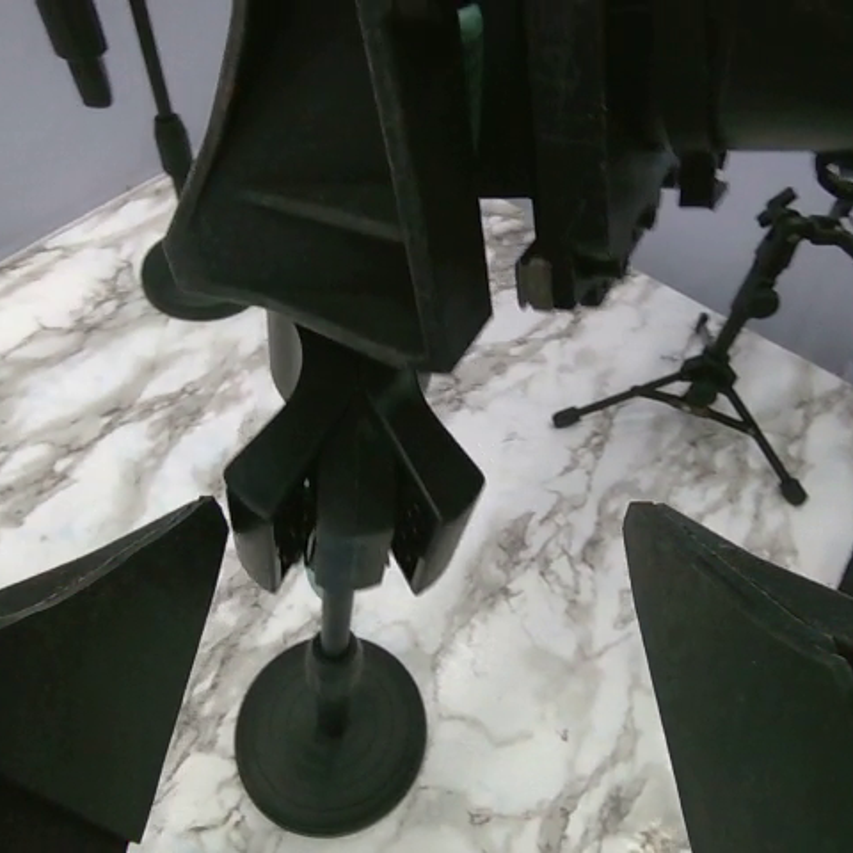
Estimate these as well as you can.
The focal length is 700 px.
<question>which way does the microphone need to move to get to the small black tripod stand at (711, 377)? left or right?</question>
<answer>Right.</answer>
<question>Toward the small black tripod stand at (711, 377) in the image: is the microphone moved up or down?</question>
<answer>Down.</answer>
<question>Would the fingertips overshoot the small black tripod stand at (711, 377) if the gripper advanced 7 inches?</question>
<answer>No.</answer>
